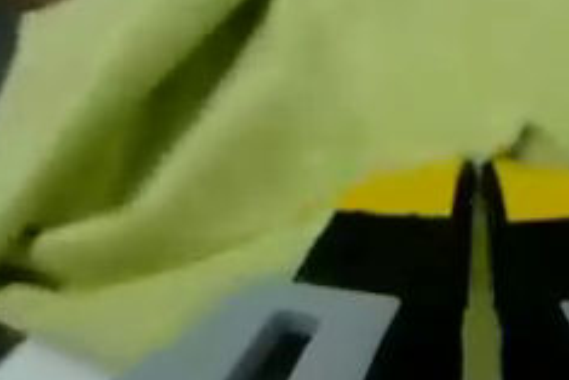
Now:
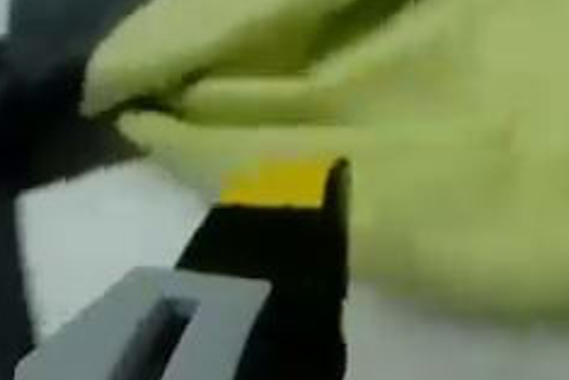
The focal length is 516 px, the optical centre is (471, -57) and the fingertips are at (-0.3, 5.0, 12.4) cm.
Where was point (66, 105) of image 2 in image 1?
out of view
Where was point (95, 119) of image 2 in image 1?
out of view
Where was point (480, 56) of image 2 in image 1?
[336, 98]
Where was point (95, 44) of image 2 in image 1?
out of view
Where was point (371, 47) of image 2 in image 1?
[201, 129]
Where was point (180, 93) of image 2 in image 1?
[27, 253]
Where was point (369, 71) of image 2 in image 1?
[199, 167]
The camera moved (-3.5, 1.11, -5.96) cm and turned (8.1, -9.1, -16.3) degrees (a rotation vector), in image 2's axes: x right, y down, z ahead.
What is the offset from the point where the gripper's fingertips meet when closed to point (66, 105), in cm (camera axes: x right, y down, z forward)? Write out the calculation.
Match in image 1: out of view, so can't triangulate
Depth by eye ≈ 13.3 cm
Right of the camera ≈ -14.3 cm
Down from the camera ≈ 5.7 cm
Offset = (right, down, depth) - fingertips = (-14.3, 5.7, 13.3) - (-0.3, 5.0, 12.4) = (-14.0, 0.7, 0.9) cm
Between the fingers? no
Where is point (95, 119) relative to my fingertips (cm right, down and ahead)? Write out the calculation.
Match in image 1: out of view, so can't triangulate
Depth by eye ≈ 15.5 cm
Right of the camera ≈ -14.9 cm
Down from the camera ≈ 7.0 cm
Offset = (right, down, depth) - fingertips = (-14.9, 7.0, 15.5) - (-0.3, 5.0, 12.4) = (-14.6, 2.0, 3.1) cm
Between the fingers? no
